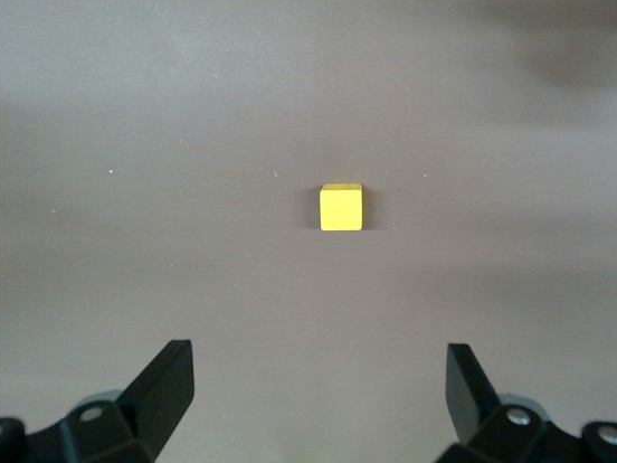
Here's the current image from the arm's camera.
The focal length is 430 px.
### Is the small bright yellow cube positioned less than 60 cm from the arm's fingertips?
Yes.

